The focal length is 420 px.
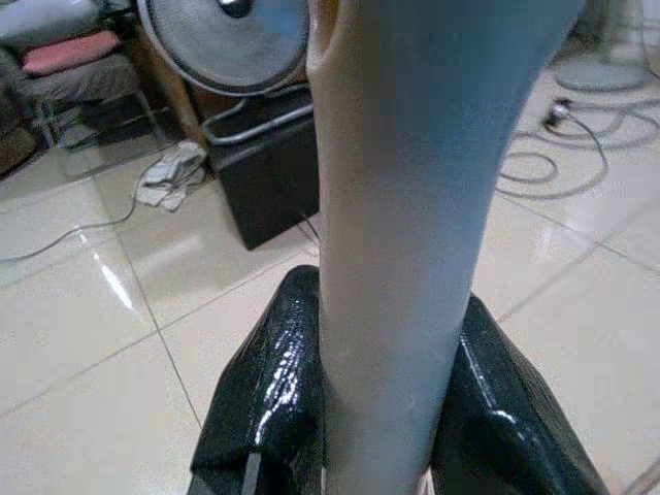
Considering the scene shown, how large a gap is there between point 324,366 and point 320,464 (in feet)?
0.055

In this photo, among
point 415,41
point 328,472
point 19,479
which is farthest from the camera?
point 19,479

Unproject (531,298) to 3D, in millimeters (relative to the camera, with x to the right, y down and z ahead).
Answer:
(456, 113, 968)

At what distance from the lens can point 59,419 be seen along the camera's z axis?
90.2 centimetres

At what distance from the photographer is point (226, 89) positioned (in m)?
1.053

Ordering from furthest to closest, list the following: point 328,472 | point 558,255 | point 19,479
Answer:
1. point 558,255
2. point 19,479
3. point 328,472

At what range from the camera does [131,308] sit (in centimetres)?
110.6

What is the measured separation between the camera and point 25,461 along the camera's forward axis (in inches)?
33.34

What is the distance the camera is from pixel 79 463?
830mm

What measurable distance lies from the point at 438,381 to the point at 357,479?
24 millimetres

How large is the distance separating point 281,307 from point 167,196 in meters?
1.515

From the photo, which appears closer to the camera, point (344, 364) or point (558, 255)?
point (344, 364)

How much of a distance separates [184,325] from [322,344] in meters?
1.059

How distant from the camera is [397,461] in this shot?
0.213 ft

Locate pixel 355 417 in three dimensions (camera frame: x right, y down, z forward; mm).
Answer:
(3, 27, 68)

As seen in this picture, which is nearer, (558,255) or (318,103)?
(318,103)

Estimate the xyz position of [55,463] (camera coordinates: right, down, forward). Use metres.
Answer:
(-0.558, 0.427, 0.836)

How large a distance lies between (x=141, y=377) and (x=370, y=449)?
102.2cm

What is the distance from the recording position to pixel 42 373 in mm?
991

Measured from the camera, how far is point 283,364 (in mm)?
61

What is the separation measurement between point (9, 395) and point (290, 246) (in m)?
0.748

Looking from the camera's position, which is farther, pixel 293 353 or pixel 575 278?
pixel 575 278

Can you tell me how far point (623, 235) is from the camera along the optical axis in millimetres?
1066
